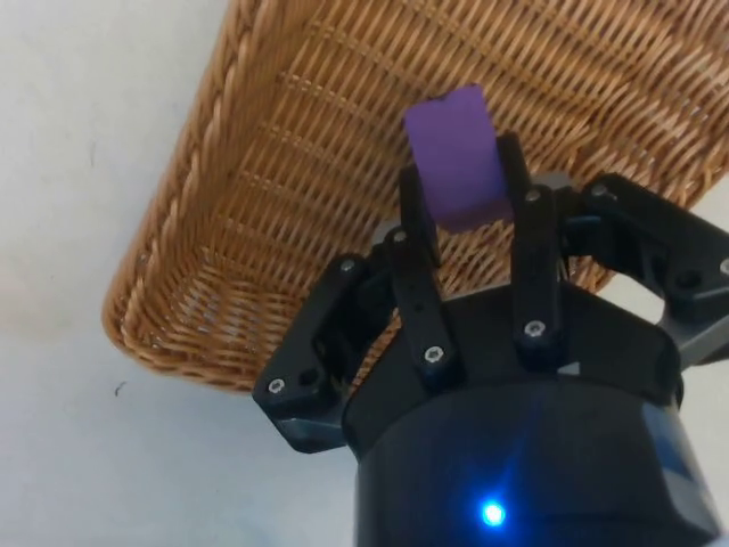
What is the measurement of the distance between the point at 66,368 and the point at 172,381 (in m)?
0.064

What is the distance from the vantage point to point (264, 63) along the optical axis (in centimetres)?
25.5

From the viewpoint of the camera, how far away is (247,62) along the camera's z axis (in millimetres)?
237

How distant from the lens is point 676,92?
0.973 ft

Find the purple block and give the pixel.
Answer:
(456, 161)

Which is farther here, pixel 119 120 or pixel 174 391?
pixel 174 391

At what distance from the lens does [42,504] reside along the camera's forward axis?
536mm

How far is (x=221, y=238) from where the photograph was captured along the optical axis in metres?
0.348

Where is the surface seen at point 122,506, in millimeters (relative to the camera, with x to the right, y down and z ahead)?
(-188, 170, 538)

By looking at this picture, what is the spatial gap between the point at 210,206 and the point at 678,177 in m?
0.206

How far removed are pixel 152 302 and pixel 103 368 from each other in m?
0.140

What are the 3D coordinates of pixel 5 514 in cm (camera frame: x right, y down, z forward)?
(-28.3, 17.9, 54.6)

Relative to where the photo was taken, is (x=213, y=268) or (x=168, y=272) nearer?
(x=168, y=272)

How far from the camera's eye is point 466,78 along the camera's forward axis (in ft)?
0.984

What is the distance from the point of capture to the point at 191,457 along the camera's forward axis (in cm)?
49.7

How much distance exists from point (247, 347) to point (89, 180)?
0.371ft

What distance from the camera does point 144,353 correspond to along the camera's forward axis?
12.68 inches

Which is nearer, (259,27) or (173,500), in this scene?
(259,27)
